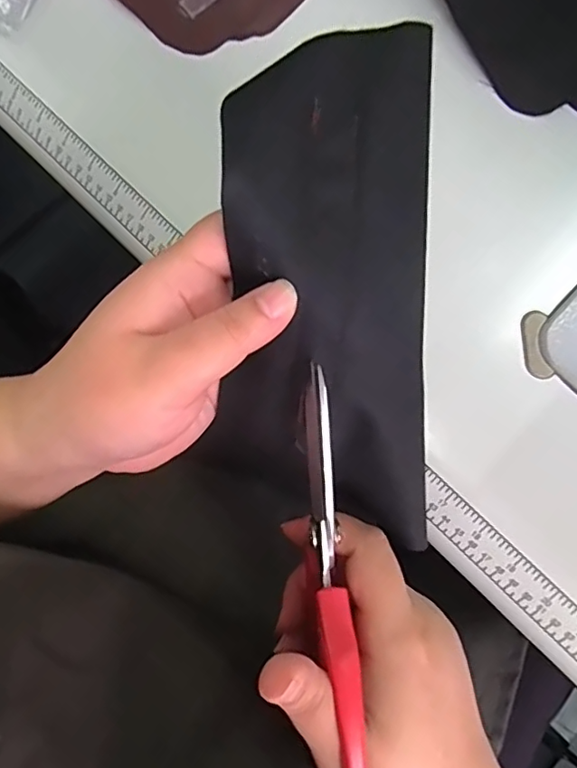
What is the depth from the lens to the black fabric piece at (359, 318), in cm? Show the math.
Edge pixels: (406, 21), (400, 545)
Actual size parallel to the image plane ~ 20.1 cm
Size in the image = sqrt((406 - 400)**2 + (545 - 21)**2) = 524 px
Focal length ~ 560 px
Depth = focal length * actual size / size in the image = 560 * 20.1 / 524 = 21.5 cm
